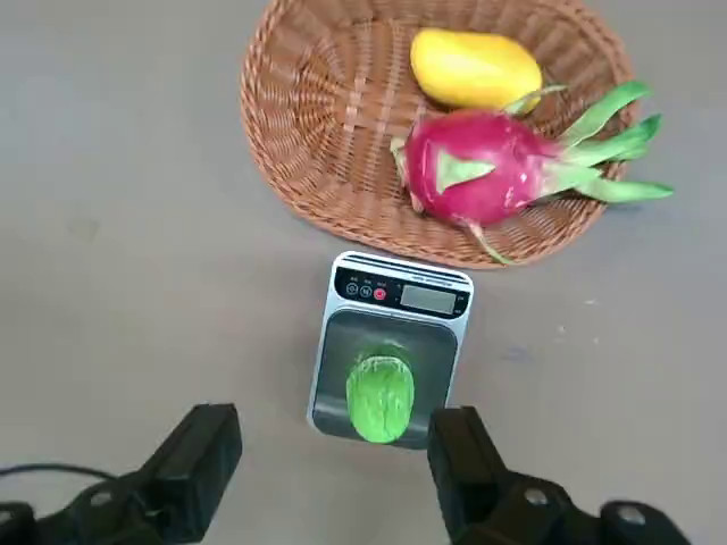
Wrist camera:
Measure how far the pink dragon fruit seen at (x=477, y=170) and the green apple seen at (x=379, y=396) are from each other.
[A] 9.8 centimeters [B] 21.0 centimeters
B

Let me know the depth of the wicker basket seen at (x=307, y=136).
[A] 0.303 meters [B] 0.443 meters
B

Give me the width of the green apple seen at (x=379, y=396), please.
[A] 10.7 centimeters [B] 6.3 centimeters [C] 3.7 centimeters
B

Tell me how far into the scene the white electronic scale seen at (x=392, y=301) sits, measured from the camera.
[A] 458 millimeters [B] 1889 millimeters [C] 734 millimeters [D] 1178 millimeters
A

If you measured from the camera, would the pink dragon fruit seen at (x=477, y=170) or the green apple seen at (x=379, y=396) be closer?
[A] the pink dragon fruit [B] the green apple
A

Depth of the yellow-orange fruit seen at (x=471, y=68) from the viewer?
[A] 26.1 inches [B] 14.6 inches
B

